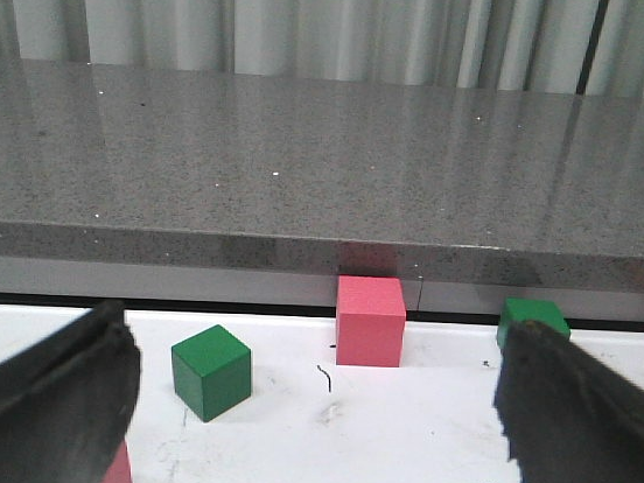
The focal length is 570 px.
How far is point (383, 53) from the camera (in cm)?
112.2
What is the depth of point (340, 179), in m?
0.681
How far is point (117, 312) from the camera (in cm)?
9.7
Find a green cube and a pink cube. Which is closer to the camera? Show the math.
Green cube: pixel (210, 370), depth ≈ 44.7 cm
Pink cube: pixel (369, 319), depth ≈ 50.7 cm
Comparison: 44.7 < 50.7
Closer to the camera: green cube
